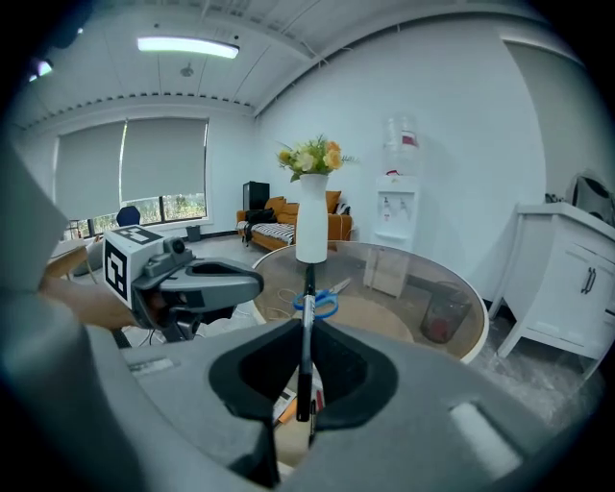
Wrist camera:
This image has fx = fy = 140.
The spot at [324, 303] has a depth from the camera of 0.236 m.
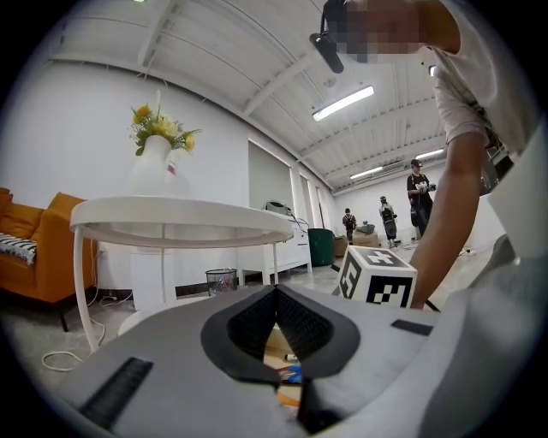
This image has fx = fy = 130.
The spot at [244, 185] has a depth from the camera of 1.905 m.
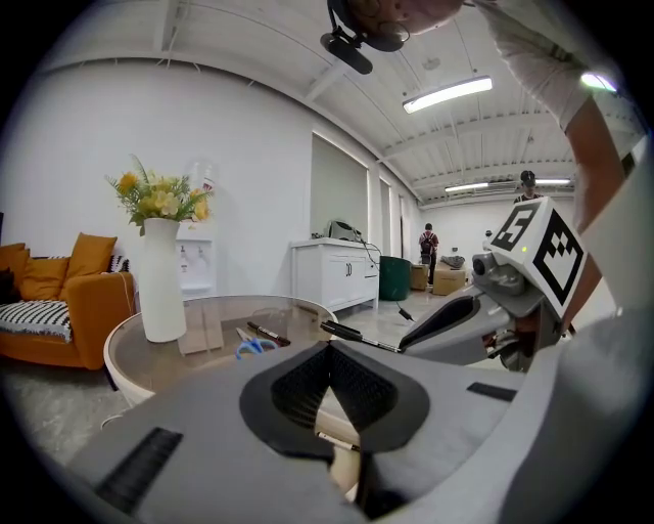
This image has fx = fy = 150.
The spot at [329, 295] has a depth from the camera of 1.345 m.
